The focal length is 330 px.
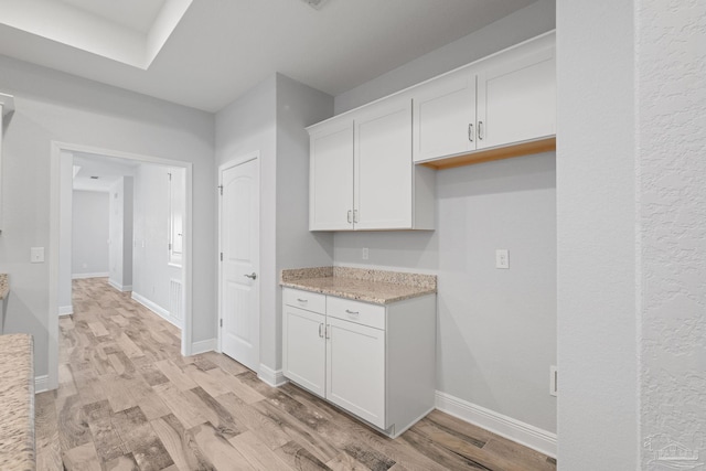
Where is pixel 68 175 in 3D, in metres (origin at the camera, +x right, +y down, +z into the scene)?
(-3.89, -0.82, 4.47)

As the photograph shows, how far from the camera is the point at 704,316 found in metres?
0.57

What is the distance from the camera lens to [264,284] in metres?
2.98

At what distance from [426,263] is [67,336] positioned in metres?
4.54

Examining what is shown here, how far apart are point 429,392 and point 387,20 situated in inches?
103

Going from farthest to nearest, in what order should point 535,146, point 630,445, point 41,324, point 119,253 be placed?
point 119,253 > point 41,324 > point 535,146 > point 630,445

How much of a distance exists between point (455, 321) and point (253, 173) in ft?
7.35

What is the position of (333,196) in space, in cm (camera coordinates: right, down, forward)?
(-17, -34, 285)

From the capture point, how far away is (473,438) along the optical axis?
209 centimetres

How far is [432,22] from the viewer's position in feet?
7.17

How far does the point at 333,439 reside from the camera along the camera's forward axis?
2.07m

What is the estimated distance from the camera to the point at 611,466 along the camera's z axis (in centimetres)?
112

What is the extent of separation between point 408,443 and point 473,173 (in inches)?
71.5

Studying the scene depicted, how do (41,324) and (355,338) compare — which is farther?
(41,324)

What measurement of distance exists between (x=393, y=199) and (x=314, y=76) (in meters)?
1.41

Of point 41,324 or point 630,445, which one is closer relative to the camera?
point 630,445

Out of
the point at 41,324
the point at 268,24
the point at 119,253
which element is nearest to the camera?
the point at 268,24

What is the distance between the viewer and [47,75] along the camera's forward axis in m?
2.71

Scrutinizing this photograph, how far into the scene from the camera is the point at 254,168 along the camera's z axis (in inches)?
124

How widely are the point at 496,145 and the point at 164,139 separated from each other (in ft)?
10.5

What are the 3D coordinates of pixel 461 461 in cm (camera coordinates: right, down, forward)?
(63, 130, 188)

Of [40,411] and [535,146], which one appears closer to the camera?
[535,146]

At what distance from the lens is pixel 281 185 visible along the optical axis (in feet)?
9.46
